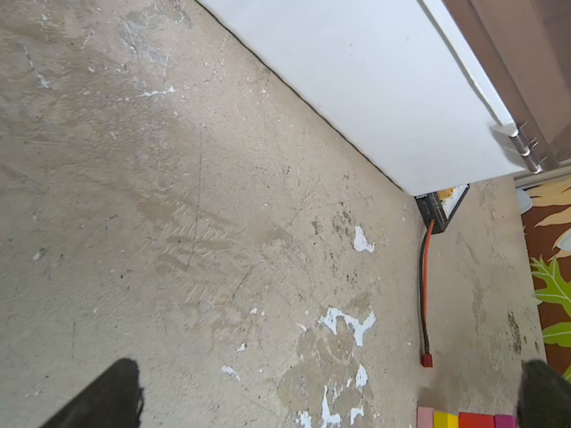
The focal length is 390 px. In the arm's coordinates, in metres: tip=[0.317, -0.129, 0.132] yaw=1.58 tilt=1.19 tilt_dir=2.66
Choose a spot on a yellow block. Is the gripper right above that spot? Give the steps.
Yellow block: at (445, 421)
Going straight down, the gripper lands at: (104, 391)
Error right in the image ≈ 0.262 m
Error up in the image ≈ -0.022 m
Image right, in the arm's axes = (cos(yaw), sin(yaw)) = (cos(1.58), sin(1.58)) = (-0.009, 1.000)
Image up, in the arm's axes = (-sin(yaw), cos(yaw)) = (-1.000, -0.009)
Move = error right × image right + error up × image up = 0.262 × (-0.009, 1.000) + (-0.022) × (-1.000, -0.009) = (0.020, 0.262) m
New position = tip + move = (0.317, -0.129) + (0.020, 0.262) = (0.337, 0.133) m
Distance to move = √(0.020² + 0.262²) = 0.263 m
Lined up (within 0.02 m)? 0.263 ≥ 0.02, so no
